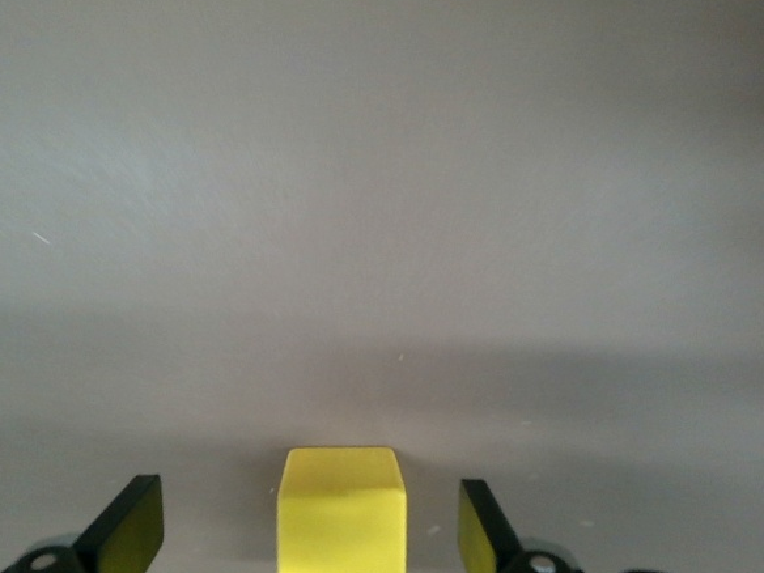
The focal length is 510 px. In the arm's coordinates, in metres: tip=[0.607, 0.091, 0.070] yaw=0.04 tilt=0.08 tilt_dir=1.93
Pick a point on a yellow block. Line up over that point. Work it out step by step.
Yellow block: at (342, 544)
Spot straight below the gripper: (328, 426)
Error right in the picture ≈ 0.007 m
Error up in the picture ≈ -0.035 m
Picture right, in the arm's axes = (cos(yaw), sin(yaw)) = (cos(0.04), sin(0.04)) = (0.999, 0.040)
Picture up, in the arm's axes = (-sin(yaw), cos(yaw)) = (-0.040, 0.999)
Move = error right * picture right + error up * picture up = 0.007 * (0.999, 0.040) + (-0.035) * (-0.040, 0.999) = (0.008, -0.035) m
Target = tip + move = (0.607, 0.091) + (0.008, -0.035) = (0.615, 0.056) m
Distance to move = sqrt(0.008^2 + (-0.035)^2) = 0.036 m
Lined up before moving (within 0.02 m)? 0.036 >= 0.02, so no
